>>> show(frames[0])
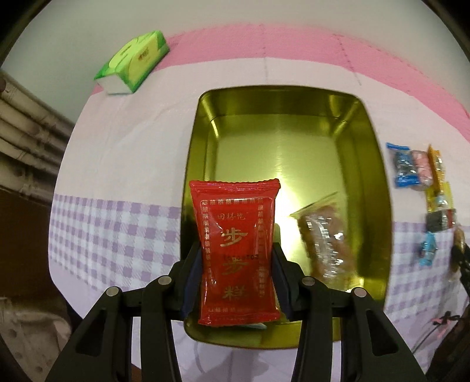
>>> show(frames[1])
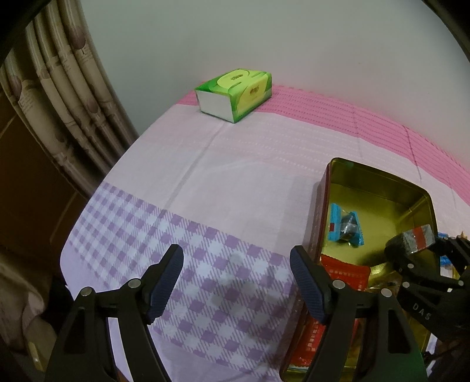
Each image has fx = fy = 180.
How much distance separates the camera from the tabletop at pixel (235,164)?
About 0.256 m.

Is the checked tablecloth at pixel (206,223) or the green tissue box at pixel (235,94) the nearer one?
The checked tablecloth.

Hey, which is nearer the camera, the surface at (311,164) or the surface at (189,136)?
The surface at (311,164).

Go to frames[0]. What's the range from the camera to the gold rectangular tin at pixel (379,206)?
About 0.132 m.

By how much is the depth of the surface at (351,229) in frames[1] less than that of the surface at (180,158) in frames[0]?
0.041 m.

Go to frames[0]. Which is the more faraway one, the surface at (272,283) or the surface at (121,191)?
The surface at (121,191).

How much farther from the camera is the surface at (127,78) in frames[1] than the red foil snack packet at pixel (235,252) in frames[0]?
0.422 m.

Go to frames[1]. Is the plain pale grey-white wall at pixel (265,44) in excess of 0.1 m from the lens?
Yes.

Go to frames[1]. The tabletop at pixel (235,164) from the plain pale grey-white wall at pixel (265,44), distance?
About 0.328 m.

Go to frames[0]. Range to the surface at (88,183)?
About 0.221 m.

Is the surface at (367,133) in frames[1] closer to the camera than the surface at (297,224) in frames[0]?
No.

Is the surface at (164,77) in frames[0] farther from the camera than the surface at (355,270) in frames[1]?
Yes.

